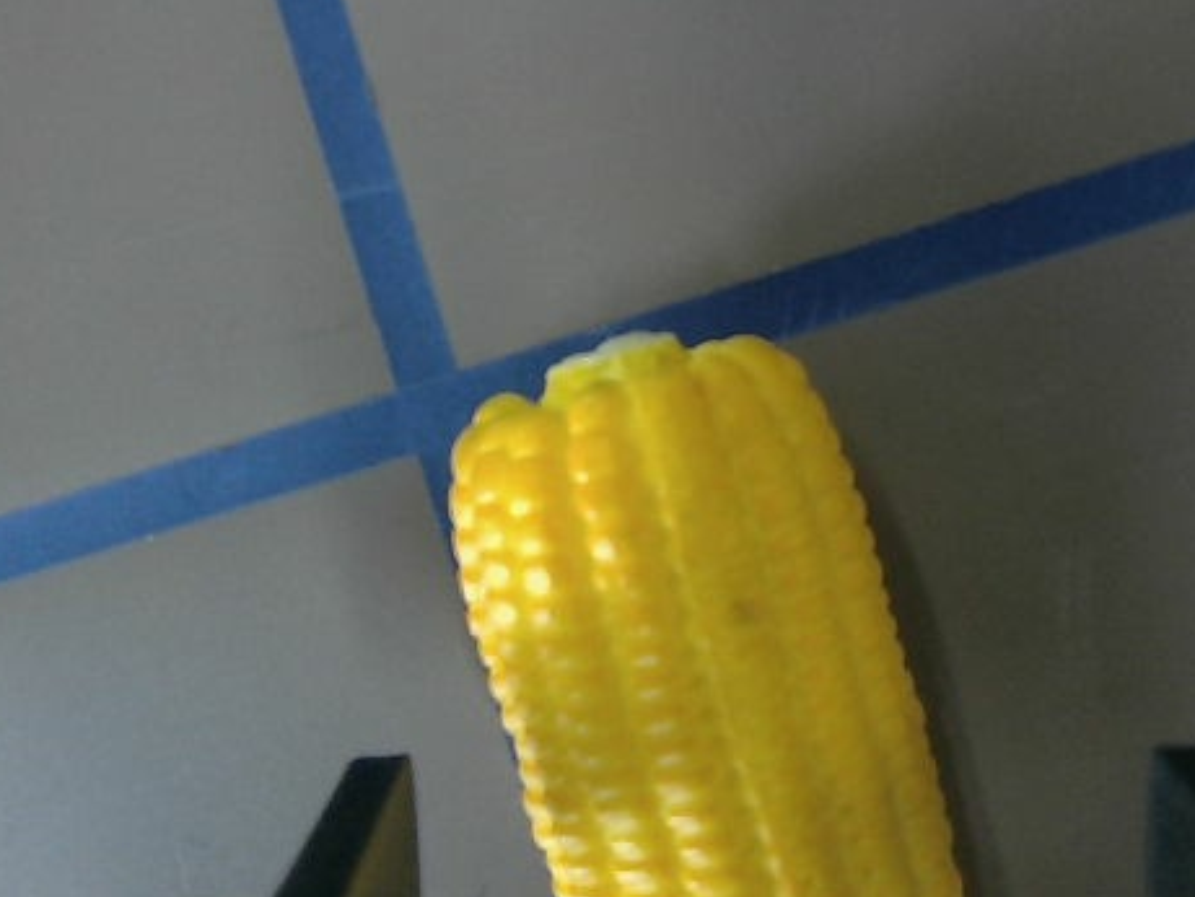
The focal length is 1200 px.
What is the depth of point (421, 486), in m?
0.180
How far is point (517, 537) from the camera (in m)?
0.138
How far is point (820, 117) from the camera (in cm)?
17.2
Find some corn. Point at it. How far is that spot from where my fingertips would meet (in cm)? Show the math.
Where the fingertips would meet: at (771, 779), depth ~ 16.0 cm
Corn: at (685, 631), depth ~ 13.4 cm
Forward = object depth - fingertip depth = 13.4 - 16.0 = -2.6 cm
Right of the fingertips ~ -1.2 cm
Down from the fingertips ~ -2.6 cm
Distance = sqrt(forward**2 + right**2 + down**2) = sqrt((-2.6)**2 + (-1.2)**2 + (-2.6)**2) = 3.9 cm
